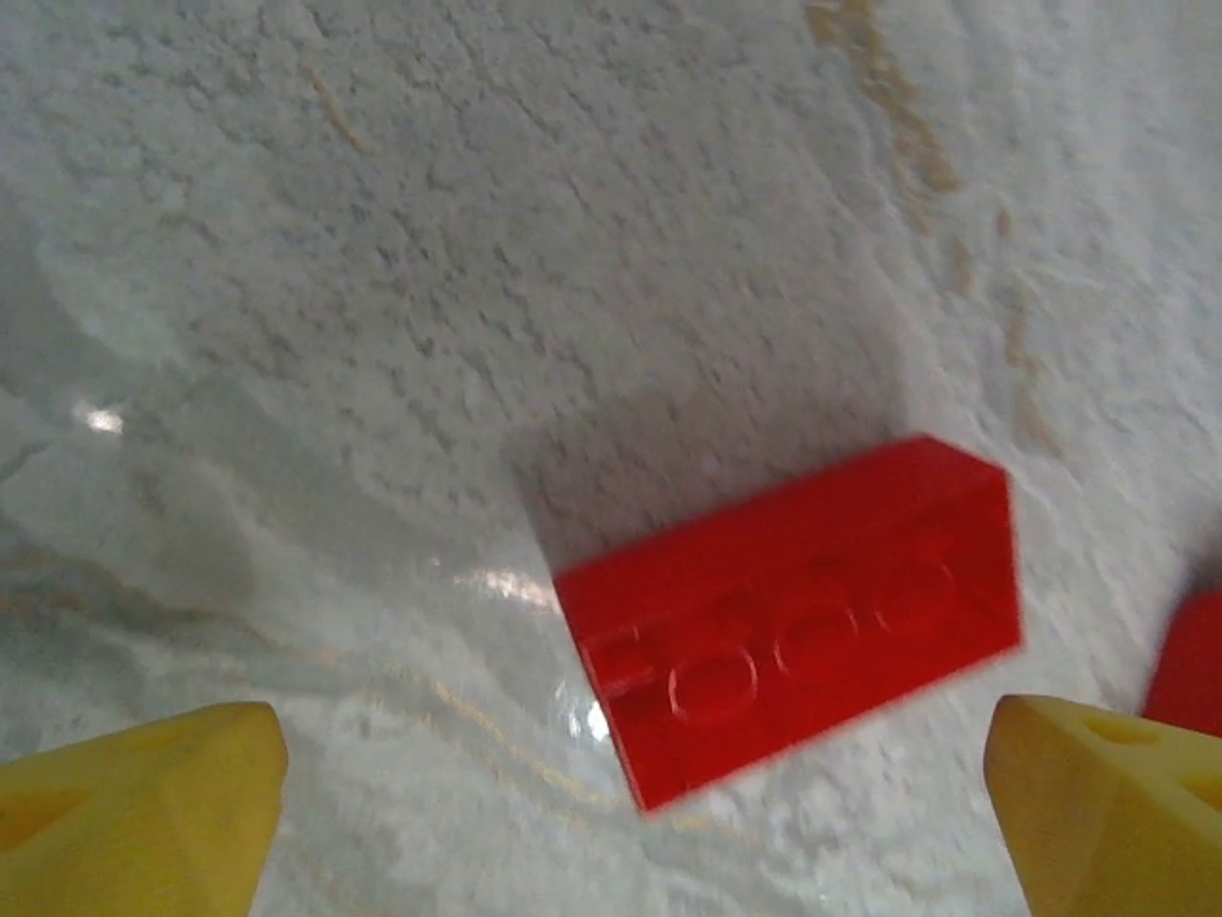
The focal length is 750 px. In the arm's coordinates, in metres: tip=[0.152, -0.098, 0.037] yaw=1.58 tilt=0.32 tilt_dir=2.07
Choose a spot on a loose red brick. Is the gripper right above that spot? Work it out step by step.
Loose red brick: pixel (793, 612)
Where the gripper would land: (613, 702)
Error right in the picture ≈ 0.025 m
Error up in the picture ≈ 0.010 m
Picture right, in the arm's axes = (cos(yaw), sin(yaw)) = (cos(1.58), sin(1.58)) = (-0.009, 1.000)
Picture up, in the arm's axes = (-sin(yaw), cos(yaw)) = (-1.000, -0.009)
Move = error right * picture right + error up * picture up = 0.025 * (-0.009, 1.000) + 0.010 * (-1.000, -0.009) = (-0.010, 0.025) m
New position = tip + move = (0.152, -0.098) + (-0.010, 0.025) = (0.142, -0.073) m
Length of the move = sqrt((-0.010)^2 + 0.025^2) = 0.027 m
Lined up (within 0.02 m)? 0.027 >= 0.02, so no
